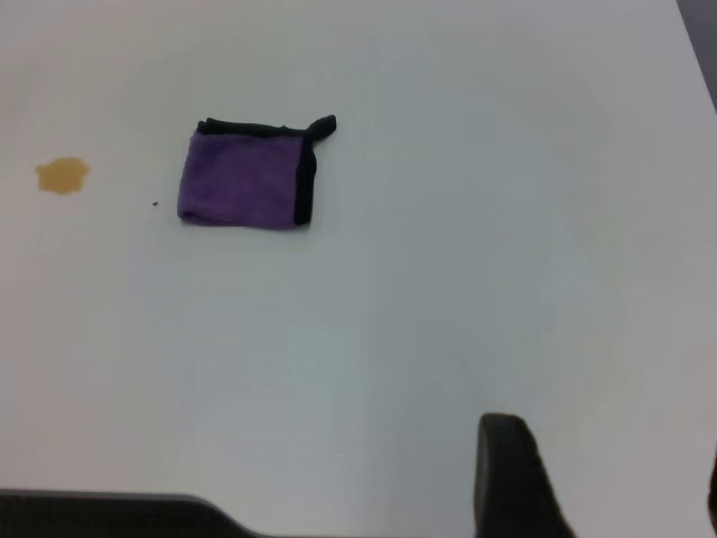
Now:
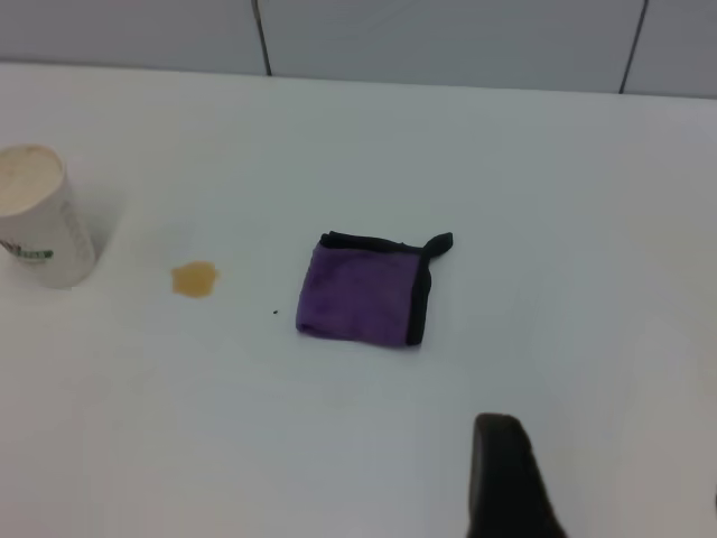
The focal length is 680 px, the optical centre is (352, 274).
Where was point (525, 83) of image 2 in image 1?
out of view
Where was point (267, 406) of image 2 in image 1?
[153, 296]
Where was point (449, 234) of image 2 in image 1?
[333, 117]
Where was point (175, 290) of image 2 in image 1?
[42, 188]
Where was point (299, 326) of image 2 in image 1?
[182, 215]
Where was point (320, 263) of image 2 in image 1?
[200, 150]
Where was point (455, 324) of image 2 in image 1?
[342, 203]
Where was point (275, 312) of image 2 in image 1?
[154, 203]
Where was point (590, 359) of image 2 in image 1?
[473, 226]
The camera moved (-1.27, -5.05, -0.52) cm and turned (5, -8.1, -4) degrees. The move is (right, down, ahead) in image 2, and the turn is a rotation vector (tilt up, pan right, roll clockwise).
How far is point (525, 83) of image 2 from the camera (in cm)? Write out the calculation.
Same point in image 1: out of view, so can't triangulate
Estimated depth ~ 76.2 cm
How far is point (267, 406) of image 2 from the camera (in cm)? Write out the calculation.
Same point in image 1: (153, 296)
Lens distortion: small
Without the rotation = (153, 296) rotated by (-5, 8.1, 4) degrees = (250, 344)
Parallax in y = 344 - 406 = -62 px
Pixels from centre = 344 - 274 = 70 px
Depth = (focal length * move down - pixels from centre * move ahead) / parallax = (680 * (-5.05) - 70 * (-0.52)) / (-62) = (-3434 - (-36.4)) / (-62) = -3397.6 / (-62) = 54.8 cm
